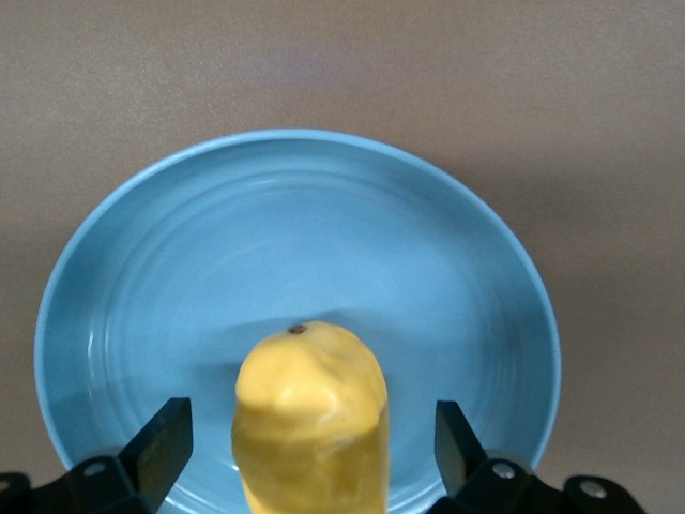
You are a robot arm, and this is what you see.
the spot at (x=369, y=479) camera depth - 0.13 m.
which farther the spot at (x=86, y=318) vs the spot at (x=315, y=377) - The spot at (x=86, y=318).
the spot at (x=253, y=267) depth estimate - 0.16 m.
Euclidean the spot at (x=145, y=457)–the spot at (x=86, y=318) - 0.07 m.
